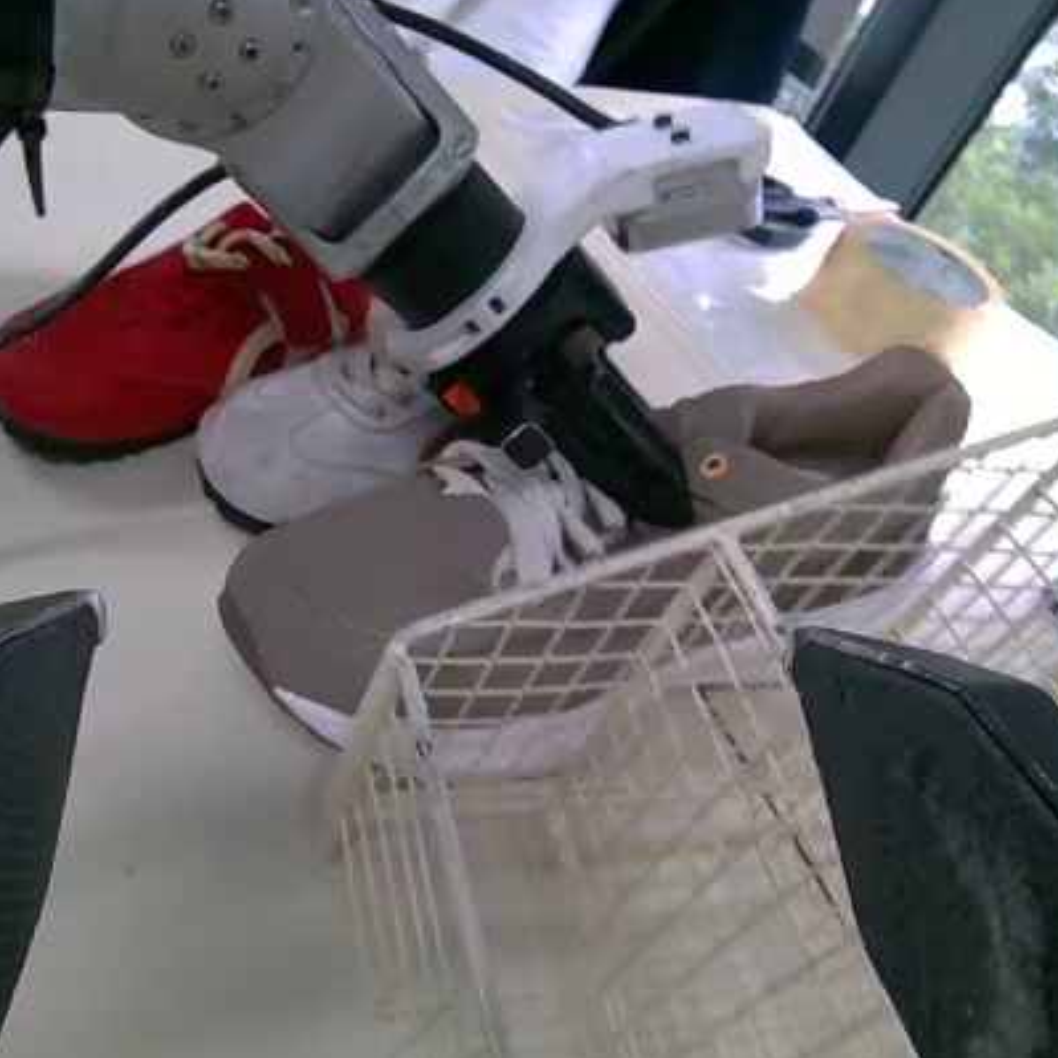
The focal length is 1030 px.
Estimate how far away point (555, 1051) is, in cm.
25.5
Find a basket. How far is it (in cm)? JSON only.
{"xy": [582, 833], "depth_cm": 29.4}
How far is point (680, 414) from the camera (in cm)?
32.7
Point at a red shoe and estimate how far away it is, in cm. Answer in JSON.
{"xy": [229, 308], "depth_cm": 37.9}
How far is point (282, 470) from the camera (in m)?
0.351
